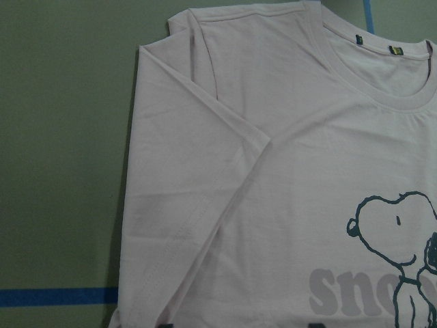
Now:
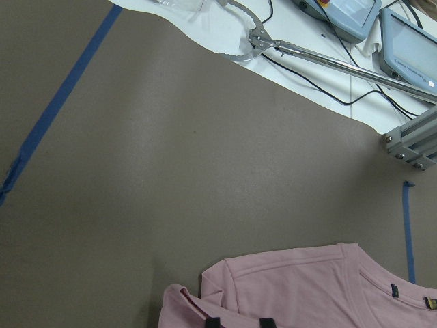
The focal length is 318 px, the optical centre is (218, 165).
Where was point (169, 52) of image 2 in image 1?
out of view
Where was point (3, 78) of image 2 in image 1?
out of view
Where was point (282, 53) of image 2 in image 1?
out of view
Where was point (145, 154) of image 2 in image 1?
out of view
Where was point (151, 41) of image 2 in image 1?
out of view
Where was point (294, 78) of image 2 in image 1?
out of view
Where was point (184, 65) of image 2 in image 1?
out of view
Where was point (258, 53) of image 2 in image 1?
out of view
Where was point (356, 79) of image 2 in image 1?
out of view
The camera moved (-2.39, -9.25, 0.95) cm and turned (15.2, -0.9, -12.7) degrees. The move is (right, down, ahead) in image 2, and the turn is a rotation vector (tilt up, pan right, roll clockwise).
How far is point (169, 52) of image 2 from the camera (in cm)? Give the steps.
Same point in image 1: out of view, so can't triangulate
Depth by eye ≈ 34.5 cm
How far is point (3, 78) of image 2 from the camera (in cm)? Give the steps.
Same point in image 1: out of view, so can't triangulate
Depth by eye ≈ 26.2 cm
